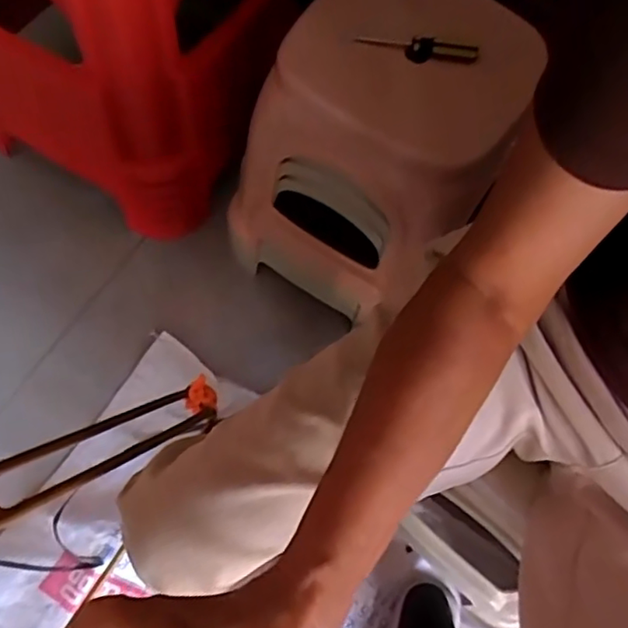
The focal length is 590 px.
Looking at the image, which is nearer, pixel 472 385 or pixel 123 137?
pixel 472 385

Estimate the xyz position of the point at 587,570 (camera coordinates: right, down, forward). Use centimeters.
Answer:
(20.5, 19.2, 44.0)

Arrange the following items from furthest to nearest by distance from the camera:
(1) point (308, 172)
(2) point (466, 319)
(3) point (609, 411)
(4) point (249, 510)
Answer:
(1) point (308, 172), (3) point (609, 411), (4) point (249, 510), (2) point (466, 319)

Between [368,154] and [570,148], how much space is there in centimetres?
35.7

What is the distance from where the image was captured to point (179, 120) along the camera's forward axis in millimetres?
772

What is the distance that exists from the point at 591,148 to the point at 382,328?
22.7cm

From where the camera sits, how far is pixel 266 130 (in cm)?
68.6

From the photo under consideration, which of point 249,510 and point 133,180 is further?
point 133,180

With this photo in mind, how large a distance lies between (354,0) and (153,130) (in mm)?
300

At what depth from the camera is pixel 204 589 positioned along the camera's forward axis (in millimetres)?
354

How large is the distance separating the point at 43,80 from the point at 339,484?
0.702 metres

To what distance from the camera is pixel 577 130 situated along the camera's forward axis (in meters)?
0.264

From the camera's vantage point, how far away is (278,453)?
14.32 inches

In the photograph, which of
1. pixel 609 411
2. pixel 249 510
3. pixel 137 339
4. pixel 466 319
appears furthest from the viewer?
pixel 137 339

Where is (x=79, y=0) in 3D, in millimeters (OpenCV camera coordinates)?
(-285, -381, 714)

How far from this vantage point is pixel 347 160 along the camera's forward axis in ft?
2.048

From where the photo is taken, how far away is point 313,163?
67.1 cm

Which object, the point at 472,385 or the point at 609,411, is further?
the point at 609,411

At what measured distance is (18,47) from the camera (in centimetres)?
70.1

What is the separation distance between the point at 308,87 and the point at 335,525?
1.622 feet

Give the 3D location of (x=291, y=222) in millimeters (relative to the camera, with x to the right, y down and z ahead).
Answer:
(-30, -120, 773)

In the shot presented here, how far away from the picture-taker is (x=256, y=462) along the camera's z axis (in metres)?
0.360

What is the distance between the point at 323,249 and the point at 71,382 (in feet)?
1.424
